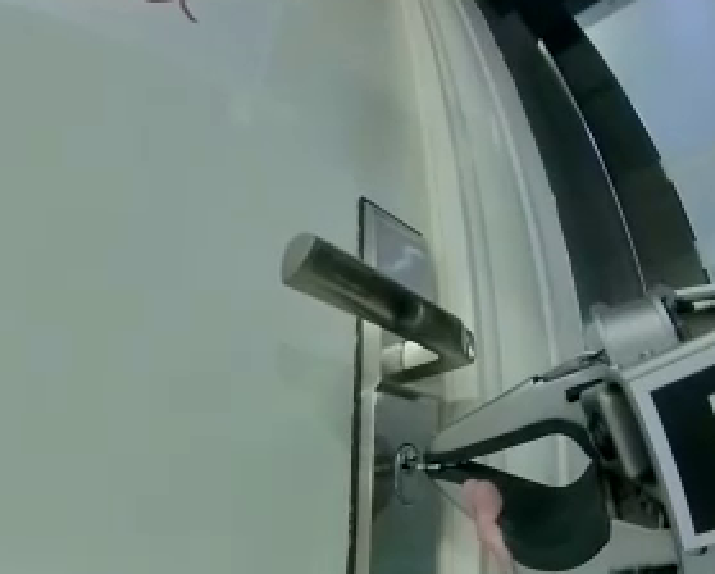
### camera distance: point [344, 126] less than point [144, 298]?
No.

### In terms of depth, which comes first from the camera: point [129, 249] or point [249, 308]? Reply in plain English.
Point [129, 249] is the nearer one.

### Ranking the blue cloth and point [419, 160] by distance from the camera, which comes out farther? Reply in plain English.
I can't spot any blue cloth.

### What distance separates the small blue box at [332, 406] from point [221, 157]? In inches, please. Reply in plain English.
I can't spot any small blue box.

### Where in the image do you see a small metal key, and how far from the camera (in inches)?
[431, 467], 7.6 in

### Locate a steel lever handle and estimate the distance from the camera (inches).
[375, 301], 7.0 in

